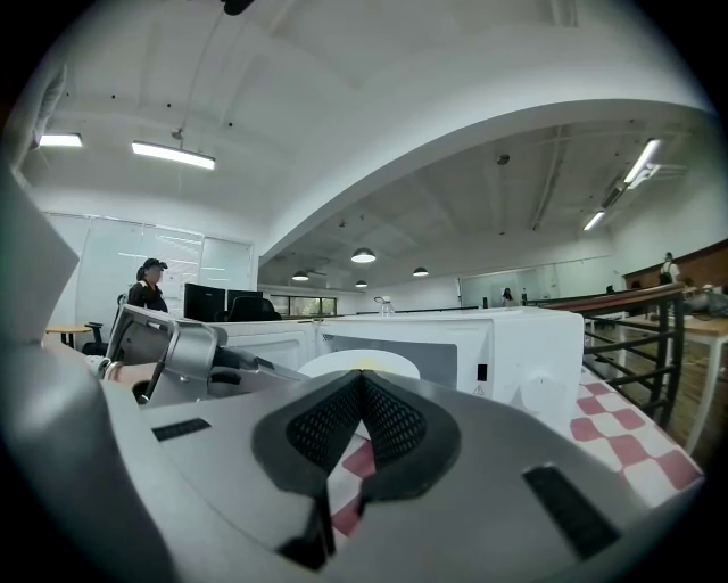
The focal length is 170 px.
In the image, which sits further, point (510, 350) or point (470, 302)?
point (470, 302)

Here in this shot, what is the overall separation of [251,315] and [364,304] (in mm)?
5072

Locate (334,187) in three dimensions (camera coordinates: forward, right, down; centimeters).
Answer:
(161.1, -31.7, -107.2)

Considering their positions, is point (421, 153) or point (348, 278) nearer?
point (421, 153)

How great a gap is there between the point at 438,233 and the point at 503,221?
5.657 ft

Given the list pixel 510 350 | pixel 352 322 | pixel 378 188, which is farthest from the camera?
pixel 378 188

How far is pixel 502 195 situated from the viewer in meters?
2.660

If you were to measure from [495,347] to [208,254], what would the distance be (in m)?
3.836

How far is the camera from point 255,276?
3.062m

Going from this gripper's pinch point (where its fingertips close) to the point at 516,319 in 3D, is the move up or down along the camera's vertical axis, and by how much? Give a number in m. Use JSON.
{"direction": "up", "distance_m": 0.024}

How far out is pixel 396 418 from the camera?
0.072 m

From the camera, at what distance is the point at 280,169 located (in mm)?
2417

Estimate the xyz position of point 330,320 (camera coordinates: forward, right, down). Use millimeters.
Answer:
(351, -73, 62)

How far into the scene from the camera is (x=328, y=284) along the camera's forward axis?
19.356 feet

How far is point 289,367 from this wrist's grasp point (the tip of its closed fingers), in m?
0.278

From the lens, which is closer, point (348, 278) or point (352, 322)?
point (352, 322)

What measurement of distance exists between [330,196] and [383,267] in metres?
4.411

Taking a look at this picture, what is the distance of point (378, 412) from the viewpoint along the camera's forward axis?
8.5 centimetres

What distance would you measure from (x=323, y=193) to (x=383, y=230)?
2736 mm

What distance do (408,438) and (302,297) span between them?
603.3 centimetres

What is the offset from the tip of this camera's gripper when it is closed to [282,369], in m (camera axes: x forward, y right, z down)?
(0.039, -0.072, 0.022)

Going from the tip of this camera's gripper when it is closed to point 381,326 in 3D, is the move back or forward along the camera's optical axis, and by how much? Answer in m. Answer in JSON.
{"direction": "forward", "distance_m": 0.166}

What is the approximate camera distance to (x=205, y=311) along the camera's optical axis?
3.521 feet

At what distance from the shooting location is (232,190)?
8.389 ft

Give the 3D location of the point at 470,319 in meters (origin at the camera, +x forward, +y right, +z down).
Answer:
(0.191, 0.129, 0.035)

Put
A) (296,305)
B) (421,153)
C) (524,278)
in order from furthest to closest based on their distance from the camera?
(296,305), (524,278), (421,153)

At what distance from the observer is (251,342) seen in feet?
0.866
